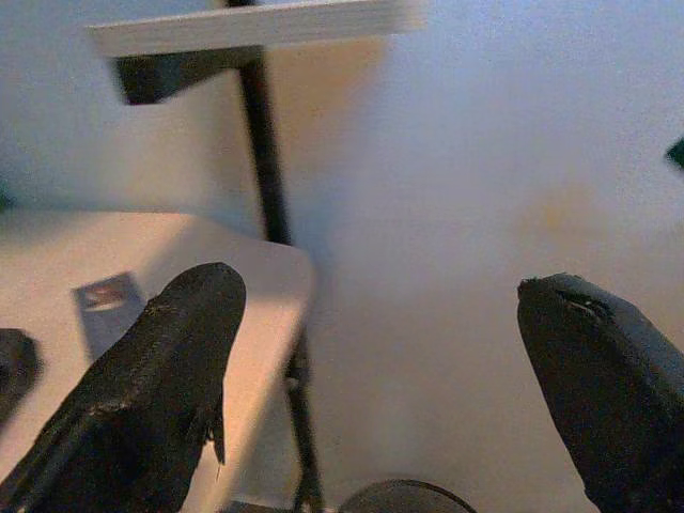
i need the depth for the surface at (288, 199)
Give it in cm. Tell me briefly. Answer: The distance between the lens and the surface at (288, 199) is 44.3cm.
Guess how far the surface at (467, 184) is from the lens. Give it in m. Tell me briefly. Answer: Looking through the camera, the surface at (467, 184) is about 0.401m away.
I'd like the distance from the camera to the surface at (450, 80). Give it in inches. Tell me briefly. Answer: The depth of the surface at (450, 80) is 13.9in.
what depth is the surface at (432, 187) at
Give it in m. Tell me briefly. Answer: Seen from the camera, the surface at (432, 187) lies at a depth of 0.409m.
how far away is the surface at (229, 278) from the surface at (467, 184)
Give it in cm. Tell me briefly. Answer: The estimated distance from the surface at (229, 278) to the surface at (467, 184) is 34.5cm.
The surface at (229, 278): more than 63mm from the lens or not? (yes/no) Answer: Yes.
